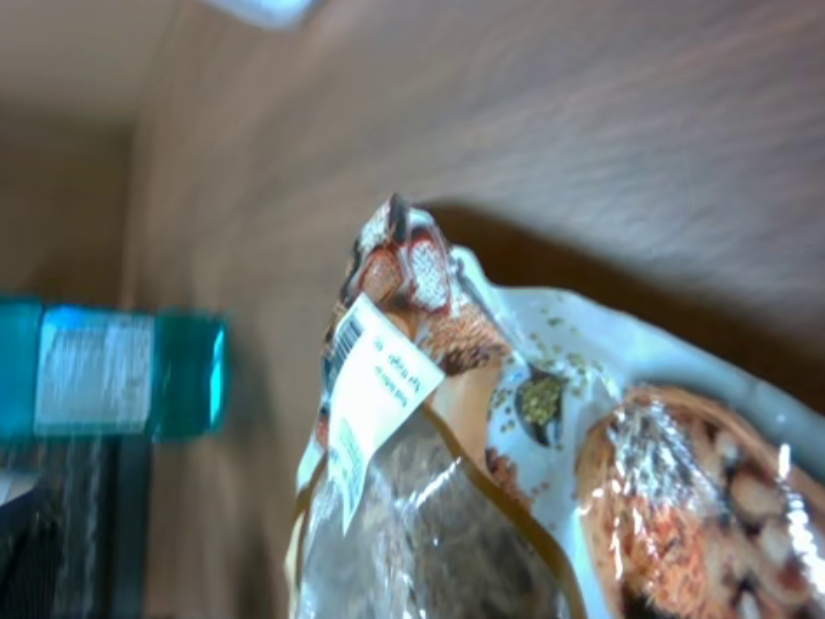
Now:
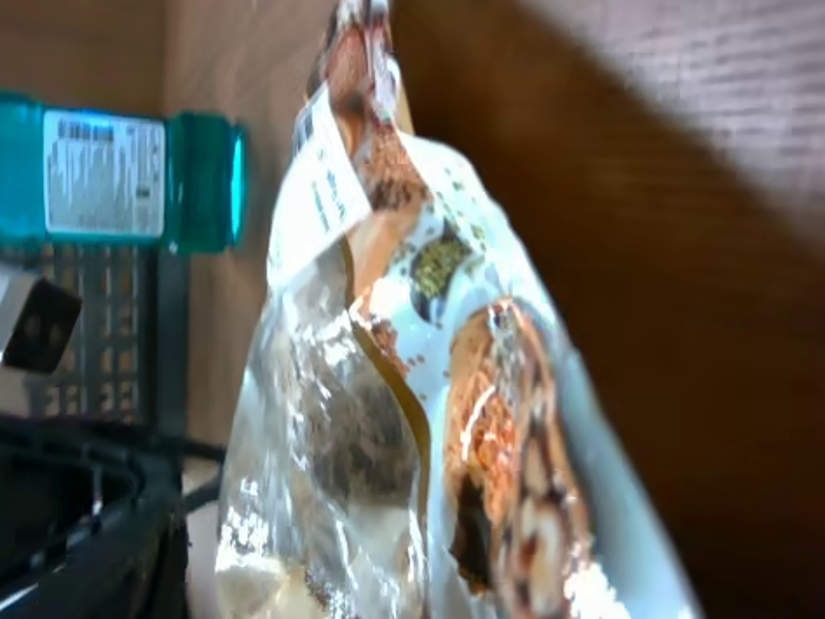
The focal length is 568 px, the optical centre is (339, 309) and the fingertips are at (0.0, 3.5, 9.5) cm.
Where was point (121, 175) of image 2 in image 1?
[111, 368]
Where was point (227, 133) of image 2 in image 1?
[210, 325]
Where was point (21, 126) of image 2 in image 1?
[20, 328]
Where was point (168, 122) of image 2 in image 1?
[157, 318]
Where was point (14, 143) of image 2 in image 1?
[10, 344]
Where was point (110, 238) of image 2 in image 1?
[96, 428]
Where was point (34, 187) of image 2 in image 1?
[26, 384]
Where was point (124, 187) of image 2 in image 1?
[114, 379]
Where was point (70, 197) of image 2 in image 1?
[62, 392]
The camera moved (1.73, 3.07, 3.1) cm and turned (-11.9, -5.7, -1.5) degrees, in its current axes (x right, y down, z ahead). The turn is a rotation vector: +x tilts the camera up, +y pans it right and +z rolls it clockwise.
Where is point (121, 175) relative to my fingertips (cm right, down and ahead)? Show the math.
Match in image 1: (111, 368)
Lens distortion: small
Without the rotation = (111, 368) rotated by (11.9, 5.7, 1.5) degrees = (174, 244)
Shift in y = 244 - 175 = 69 px
Pixels from centre = 244 - 309 = -65 px
Depth = (focal length * move down - pixels from centre * move ahead) / shift = (568 * 3.07 - (-65) * 3.1) / 69 = (1743.76 - (-201.5)) / 69 = 1945.26 / 69 = 28.2 cm
Right of the camera = (x - centre x) * depth / focal length = (121 - 339) * 28.2 / 568 = -10.8 cm
Down from the camera = (y - centre y) * depth / focal length = (175 - 309) * 28.2 / 568 = -6.7 cm
Offset = (right, down, depth) - fingertips = (-10.8, -6.7, 28.2) - (0.0, 3.5, 9.5) = (-10.8, -10.2, 18.7) cm
If I closed now, would that point be between the fingertips? no
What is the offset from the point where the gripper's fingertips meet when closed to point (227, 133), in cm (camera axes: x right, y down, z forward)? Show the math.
Match in image 1: (210, 325)
Lens distortion: small
Without the rotation = (210, 325) rotated by (11.9, 5.7, 1.5) degrees = (268, 204)
Shift in y = 204 - 133 = 71 px
Pixels from centre = 204 - 309 = -105 px
Depth = (focal length * move down - pixels from centre * move ahead) / shift = (568 * 3.07 - (-105) * 3.1) / 71 = (1743.76 - (-325.5)) / 71 = 2069.26 / 71 = 29.1 cm
Right of the camera = (x - centre x) * depth / focal length = (227 - 339) * 29.1 / 568 = -5.7 cm
Down from the camera = (y - centre y) * depth / focal length = (133 - 309) * 29.1 / 568 = -9.0 cm
Offset = (right, down, depth) - fingertips = (-5.7, -9.0, 29.1) - (0.0, 3.5, 9.5) = (-5.7, -12.5, 19.6) cm
If I closed now, would that point be between the fingertips? no
